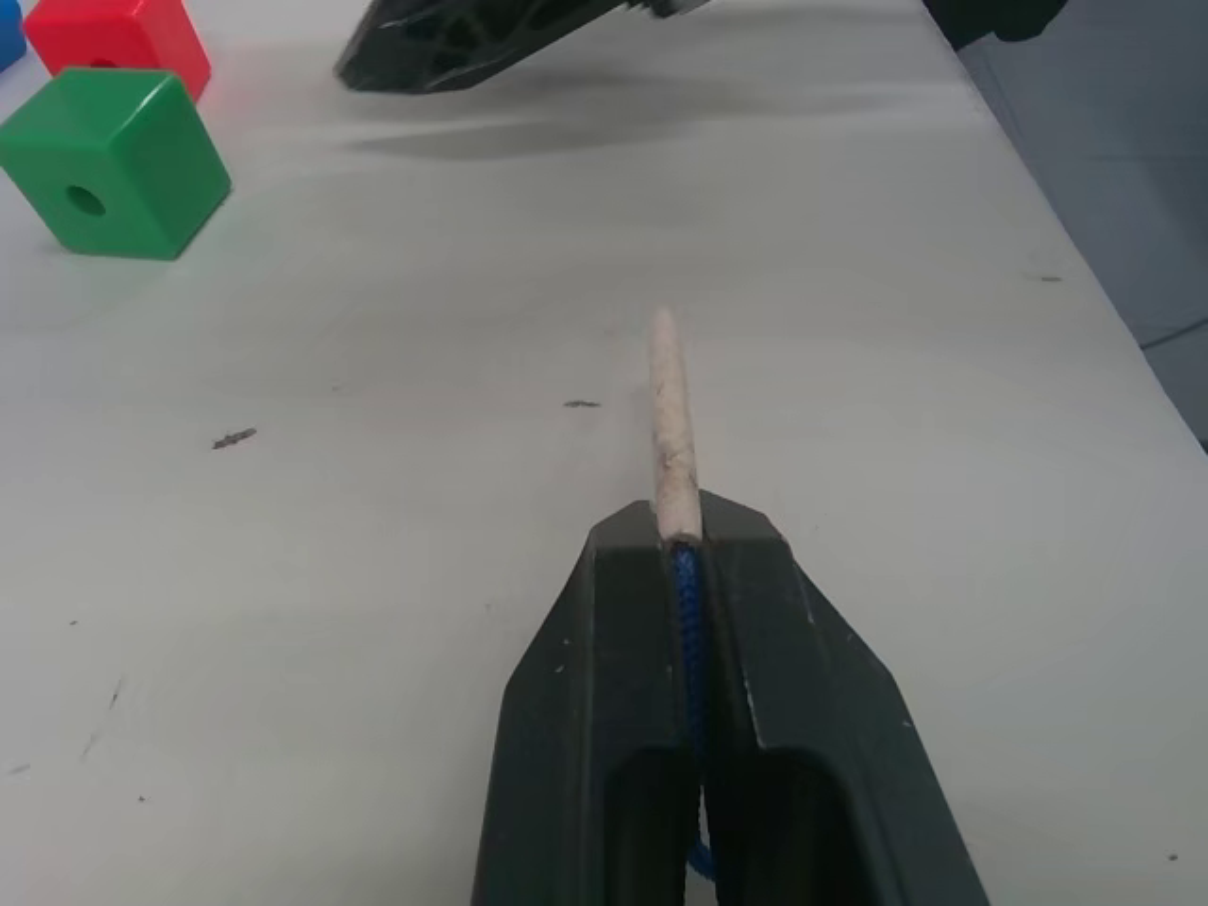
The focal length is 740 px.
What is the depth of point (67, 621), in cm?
11.6
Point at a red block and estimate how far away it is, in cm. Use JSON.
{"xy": [72, 33], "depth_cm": 18.5}
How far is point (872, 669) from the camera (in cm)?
6.6
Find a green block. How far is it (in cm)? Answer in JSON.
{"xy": [110, 155], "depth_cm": 14.7}
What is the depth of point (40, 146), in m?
0.148
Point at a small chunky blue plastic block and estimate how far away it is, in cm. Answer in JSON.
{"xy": [6, 51], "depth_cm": 22.6}
